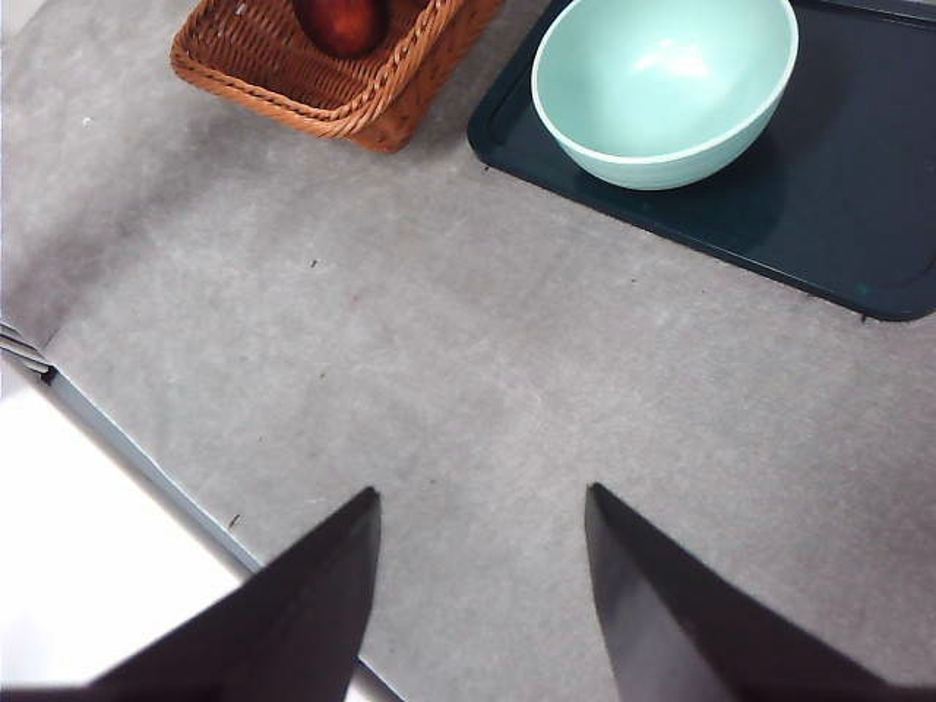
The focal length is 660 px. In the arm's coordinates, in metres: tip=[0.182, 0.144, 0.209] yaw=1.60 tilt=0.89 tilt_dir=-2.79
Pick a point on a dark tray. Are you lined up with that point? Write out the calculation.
Dark tray: at (827, 208)
Going straight down, the gripper lands at: (643, 603)
Offset right in the image: about 0.104 m
Offset up in the image: about 0.171 m
Image right, in the arm's axes = (cos(yaw), sin(yaw)) = (cos(1.60), sin(1.60)) = (-0.029, 1.000)
Image up, in the arm's axes = (-sin(yaw), cos(yaw)) = (-1.000, -0.029)
Move = offset right * image right + offset up * image up = 0.104 * (-0.029, 1.000) + 0.171 * (-1.000, -0.029) = (-0.174, 0.099) m
Target = tip + move = (0.182, 0.144) + (-0.174, 0.099) = (0.008, 0.243) m
Length of the move = sqrt((-0.174)^2 + 0.099^2) = 0.200 m
Lined up (within 0.02 m)? 0.200 >= 0.02, so no
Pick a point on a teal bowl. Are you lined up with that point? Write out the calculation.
Teal bowl: at (654, 91)
Going straight down, the gripper lands at: (643, 603)
Offset right in the image: about 0.037 m
Offset up in the image: about 0.261 m
Image right, in the arm's axes = (cos(yaw), sin(yaw)) = (cos(1.60), sin(1.60)) = (-0.029, 1.000)
Image up, in the arm's axes = (-sin(yaw), cos(yaw)) = (-1.000, -0.029)
Move = offset right * image right + offset up * image up = 0.037 * (-0.029, 1.000) + 0.261 * (-1.000, -0.029) = (-0.262, 0.029) m
Target = tip + move = (0.182, 0.144) + (-0.262, 0.029) = (-0.080, 0.173) m
Length of the move = sqrt((-0.262)^2 + 0.029^2) = 0.264 m
Lined up (within 0.02 m)? 0.264 >= 0.02, so no
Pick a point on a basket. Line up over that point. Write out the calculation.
Basket: at (244, 51)
Going straight down, the gripper lands at: (643, 603)
Offset right in the image: about -0.228 m
Offset up in the image: about 0.363 m
Image right, in the arm's axes = (cos(yaw), sin(yaw)) = (cos(1.60), sin(1.60)) = (-0.029, 1.000)
Image up, in the arm's axes = (-sin(yaw), cos(yaw)) = (-1.000, -0.029)
Move = offset right * image right + offset up * image up = -0.228 * (-0.029, 1.000) + 0.363 * (-1.000, -0.029) = (-0.356, -0.239) m
Target = tip + move = (0.182, 0.144) + (-0.356, -0.239) = (-0.174, -0.095) m
Length of the move = sqrt((-0.356)^2 + (-0.239)^2) = 0.429 m
Lined up before moving (within 0.02 m)? 0.429 >= 0.02, so no
